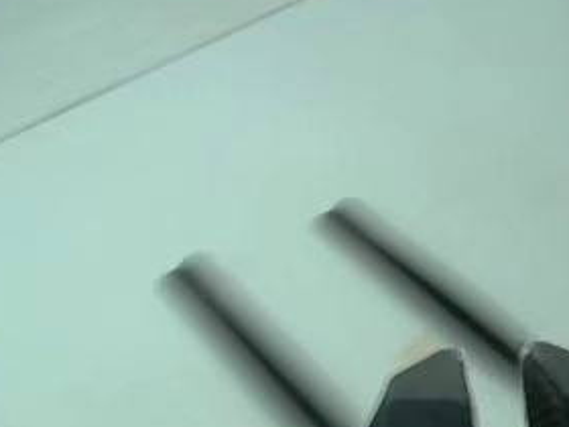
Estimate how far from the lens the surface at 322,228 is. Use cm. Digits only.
22.8
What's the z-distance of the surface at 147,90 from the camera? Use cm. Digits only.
29.1
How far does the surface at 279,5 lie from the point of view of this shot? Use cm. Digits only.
32.1
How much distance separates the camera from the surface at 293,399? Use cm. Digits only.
18.8
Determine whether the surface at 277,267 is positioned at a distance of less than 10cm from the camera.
No
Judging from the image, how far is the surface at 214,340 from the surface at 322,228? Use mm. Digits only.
45
